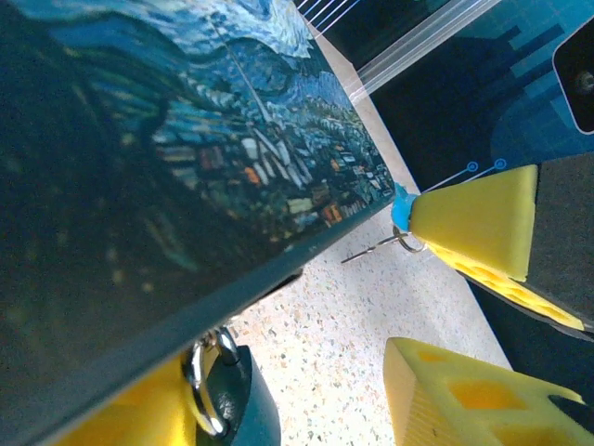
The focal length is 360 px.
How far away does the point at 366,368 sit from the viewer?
201mm

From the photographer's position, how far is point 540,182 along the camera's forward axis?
10.5cm

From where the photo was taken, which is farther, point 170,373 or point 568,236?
point 568,236

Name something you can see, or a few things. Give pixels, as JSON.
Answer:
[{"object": "small wire ring", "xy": [406, 245]}]

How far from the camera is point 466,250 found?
0.374ft

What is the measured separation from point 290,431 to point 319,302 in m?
0.07

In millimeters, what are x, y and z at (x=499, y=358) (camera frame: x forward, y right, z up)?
(499, 283, -189)

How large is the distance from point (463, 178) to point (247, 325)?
1.955ft

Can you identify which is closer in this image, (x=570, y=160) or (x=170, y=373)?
(x=170, y=373)

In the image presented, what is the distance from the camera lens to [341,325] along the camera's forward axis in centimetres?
20.2

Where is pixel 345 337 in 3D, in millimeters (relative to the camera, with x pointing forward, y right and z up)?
(200, 27, -64)

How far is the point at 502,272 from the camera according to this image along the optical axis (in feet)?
0.35

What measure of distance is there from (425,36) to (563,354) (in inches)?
22.68

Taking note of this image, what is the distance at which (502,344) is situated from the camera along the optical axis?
593 millimetres

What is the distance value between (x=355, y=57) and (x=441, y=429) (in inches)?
28.02

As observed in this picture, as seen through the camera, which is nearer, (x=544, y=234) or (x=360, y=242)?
(x=544, y=234)

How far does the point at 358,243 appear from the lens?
0.28 metres

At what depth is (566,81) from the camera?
0.16 m
